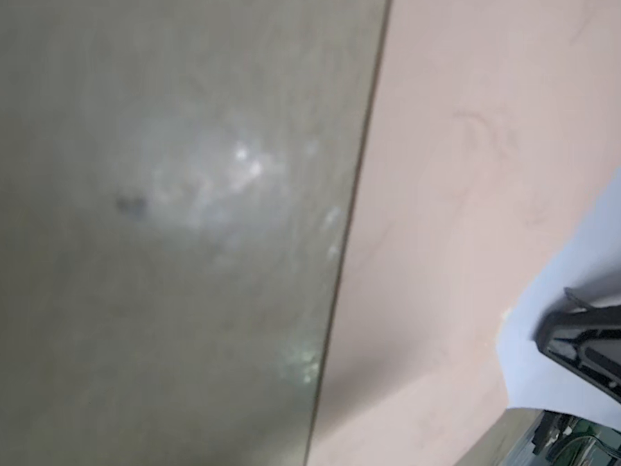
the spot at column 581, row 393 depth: 16.7 cm
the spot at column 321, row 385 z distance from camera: 7.9 cm
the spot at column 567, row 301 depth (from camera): 14.5 cm
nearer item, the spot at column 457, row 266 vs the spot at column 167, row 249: the spot at column 167, row 249
